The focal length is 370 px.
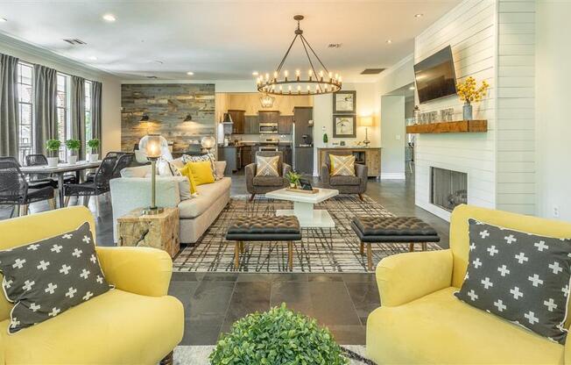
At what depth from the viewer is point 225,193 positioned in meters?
6.41

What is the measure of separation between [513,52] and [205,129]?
29.7 ft

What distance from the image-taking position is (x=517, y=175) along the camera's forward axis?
4.39 m

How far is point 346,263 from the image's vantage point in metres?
3.65

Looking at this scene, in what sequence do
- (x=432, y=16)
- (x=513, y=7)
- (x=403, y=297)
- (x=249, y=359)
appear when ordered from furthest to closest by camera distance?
(x=432, y=16) > (x=513, y=7) > (x=403, y=297) > (x=249, y=359)

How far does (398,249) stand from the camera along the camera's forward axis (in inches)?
162

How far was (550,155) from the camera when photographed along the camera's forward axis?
13.5 feet

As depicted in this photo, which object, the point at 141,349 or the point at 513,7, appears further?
the point at 513,7

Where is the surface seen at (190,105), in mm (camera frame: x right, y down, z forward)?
(-3005, -2424, 11641)

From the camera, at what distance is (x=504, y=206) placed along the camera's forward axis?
443 cm

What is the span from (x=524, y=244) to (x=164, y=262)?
1656 millimetres

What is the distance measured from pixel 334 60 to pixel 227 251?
6.11 meters

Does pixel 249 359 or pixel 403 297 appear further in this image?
pixel 403 297

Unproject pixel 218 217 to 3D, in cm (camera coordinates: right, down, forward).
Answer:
(-106, 55, 580)

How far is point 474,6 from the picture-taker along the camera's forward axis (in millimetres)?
4836

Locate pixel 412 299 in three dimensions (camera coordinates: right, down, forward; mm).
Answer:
(621, 570, 1793)

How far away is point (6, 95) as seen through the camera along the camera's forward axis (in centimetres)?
686

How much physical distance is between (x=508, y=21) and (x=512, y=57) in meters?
0.42

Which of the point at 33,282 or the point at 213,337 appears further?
the point at 213,337

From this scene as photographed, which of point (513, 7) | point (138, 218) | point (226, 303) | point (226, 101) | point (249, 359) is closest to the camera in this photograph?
point (249, 359)

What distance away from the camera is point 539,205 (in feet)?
14.2

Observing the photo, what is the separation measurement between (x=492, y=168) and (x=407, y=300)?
3388mm

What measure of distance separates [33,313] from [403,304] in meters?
1.60
